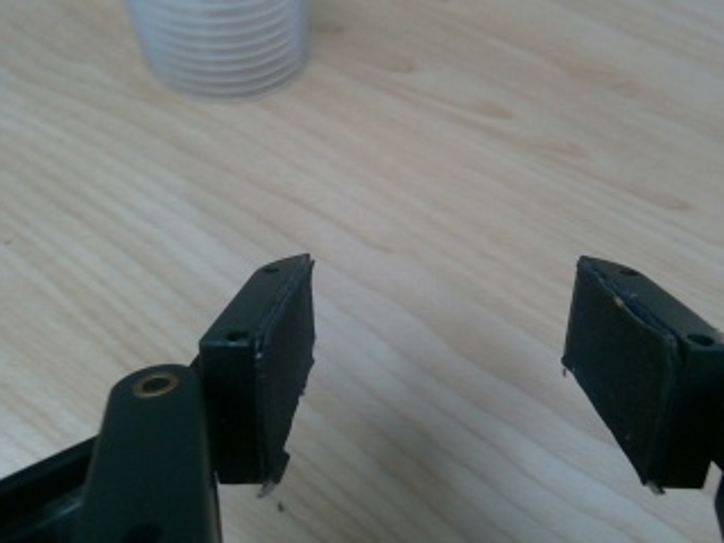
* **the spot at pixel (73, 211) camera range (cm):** 17.3
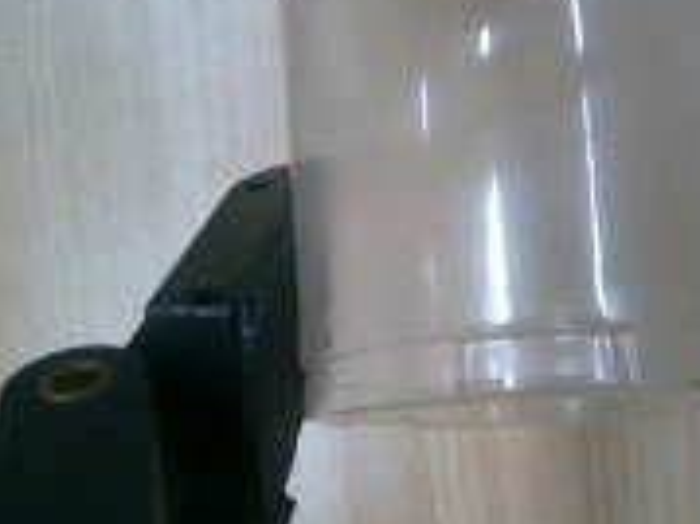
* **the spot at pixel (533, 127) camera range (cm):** 7.3
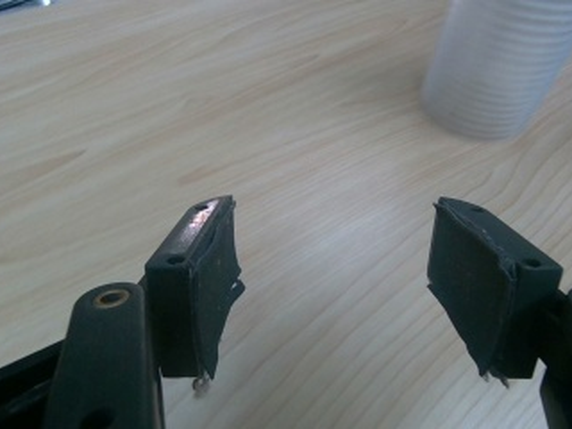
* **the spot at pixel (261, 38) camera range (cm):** 30.8
